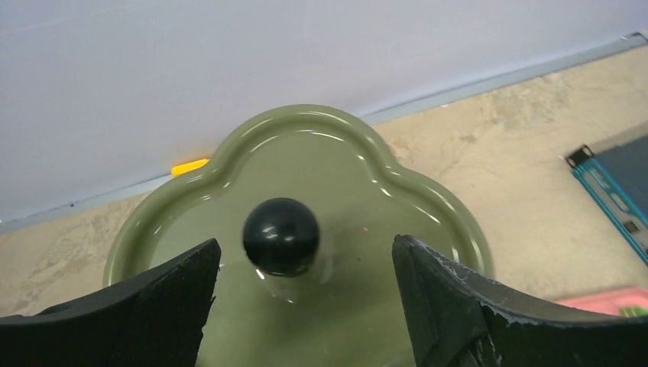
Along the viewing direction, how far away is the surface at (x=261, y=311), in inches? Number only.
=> 6.9
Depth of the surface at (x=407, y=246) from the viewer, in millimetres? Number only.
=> 128
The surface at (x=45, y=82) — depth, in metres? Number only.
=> 0.321
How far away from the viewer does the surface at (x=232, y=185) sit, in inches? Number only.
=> 8.0
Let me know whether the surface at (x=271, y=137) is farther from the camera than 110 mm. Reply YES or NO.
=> YES
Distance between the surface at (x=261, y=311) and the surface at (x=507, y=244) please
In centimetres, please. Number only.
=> 37.5
